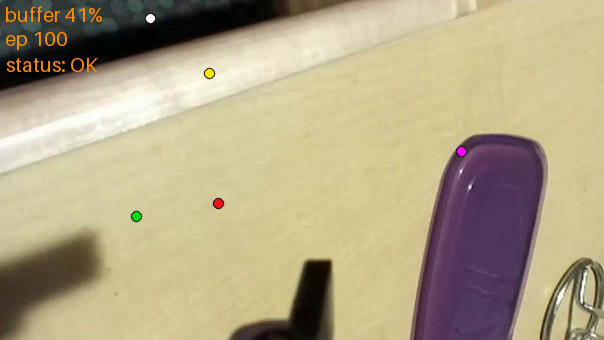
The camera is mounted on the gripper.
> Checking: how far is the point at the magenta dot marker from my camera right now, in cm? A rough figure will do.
46
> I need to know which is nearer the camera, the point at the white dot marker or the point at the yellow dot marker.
point at the yellow dot marker
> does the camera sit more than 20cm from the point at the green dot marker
yes
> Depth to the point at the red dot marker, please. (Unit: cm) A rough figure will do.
33
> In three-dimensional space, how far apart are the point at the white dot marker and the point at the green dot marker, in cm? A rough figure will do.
42
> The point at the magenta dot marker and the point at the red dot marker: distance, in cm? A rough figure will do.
21
